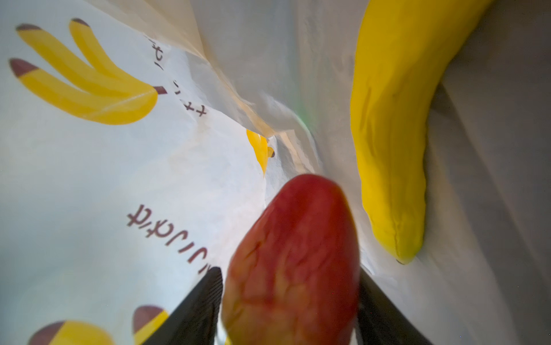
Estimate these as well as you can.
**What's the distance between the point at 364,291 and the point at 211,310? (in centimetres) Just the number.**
6.1

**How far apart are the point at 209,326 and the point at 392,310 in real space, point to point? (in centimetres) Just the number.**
6.8

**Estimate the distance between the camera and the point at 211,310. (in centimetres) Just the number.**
7.8

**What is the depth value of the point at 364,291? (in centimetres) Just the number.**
7.6

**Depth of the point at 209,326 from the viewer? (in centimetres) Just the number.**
7.7

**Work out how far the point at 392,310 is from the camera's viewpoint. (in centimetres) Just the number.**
6.5

